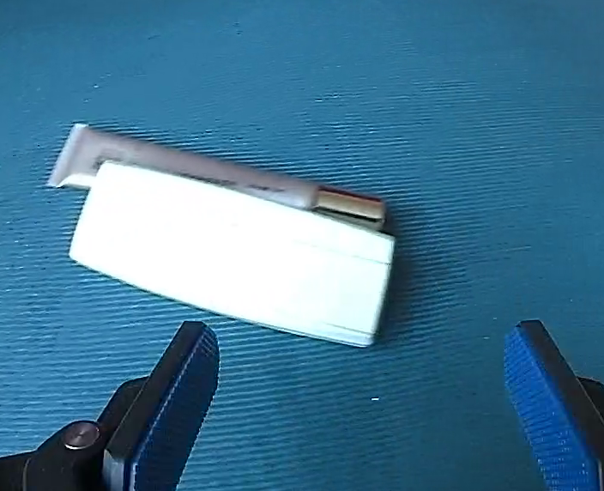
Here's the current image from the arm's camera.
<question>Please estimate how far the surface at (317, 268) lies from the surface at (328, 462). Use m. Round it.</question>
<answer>approx 0.06 m</answer>
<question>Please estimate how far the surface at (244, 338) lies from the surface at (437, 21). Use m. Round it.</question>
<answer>approx 0.23 m</answer>
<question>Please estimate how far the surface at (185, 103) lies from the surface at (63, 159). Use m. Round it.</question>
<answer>approx 0.06 m</answer>
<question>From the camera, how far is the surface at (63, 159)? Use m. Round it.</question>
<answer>Depth: 0.19 m.</answer>
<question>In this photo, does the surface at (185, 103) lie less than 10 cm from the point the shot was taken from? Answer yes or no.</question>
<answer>no</answer>
